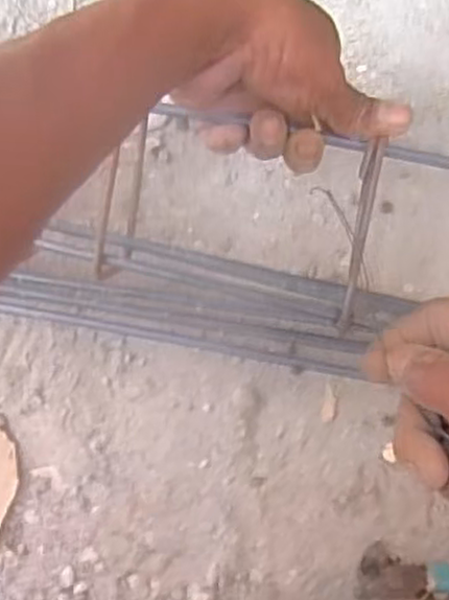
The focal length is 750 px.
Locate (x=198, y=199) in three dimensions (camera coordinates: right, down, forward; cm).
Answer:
(-1.6, -6.6, 49.8)

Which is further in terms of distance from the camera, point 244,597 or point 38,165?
point 244,597

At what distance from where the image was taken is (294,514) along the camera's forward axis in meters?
0.485

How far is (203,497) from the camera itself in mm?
495

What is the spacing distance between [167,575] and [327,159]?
0.963 feet

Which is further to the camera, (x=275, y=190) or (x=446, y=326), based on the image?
(x=275, y=190)

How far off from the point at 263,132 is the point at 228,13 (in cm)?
7.7

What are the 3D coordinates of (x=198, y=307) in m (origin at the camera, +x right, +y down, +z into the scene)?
(-0.016, 0.005, 0.489)

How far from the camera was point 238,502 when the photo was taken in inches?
19.34

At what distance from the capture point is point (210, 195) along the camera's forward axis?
495 millimetres

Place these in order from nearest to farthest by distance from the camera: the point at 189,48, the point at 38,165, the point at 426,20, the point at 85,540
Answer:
the point at 38,165 → the point at 189,48 → the point at 426,20 → the point at 85,540

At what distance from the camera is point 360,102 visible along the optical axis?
37.4 centimetres

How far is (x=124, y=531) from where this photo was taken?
51.0cm

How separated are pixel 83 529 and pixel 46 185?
31.2cm

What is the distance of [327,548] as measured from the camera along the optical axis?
48.3 cm

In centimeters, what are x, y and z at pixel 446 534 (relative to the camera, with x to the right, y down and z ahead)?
(13.9, 14.7, 46.2)

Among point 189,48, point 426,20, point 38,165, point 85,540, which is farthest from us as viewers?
point 85,540

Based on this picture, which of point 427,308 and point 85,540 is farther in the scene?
point 85,540

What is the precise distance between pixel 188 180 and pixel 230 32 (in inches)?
7.39

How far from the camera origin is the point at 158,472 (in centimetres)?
50.2

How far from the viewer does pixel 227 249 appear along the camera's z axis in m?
0.494

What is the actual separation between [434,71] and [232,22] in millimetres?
190

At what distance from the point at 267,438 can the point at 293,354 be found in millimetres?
57
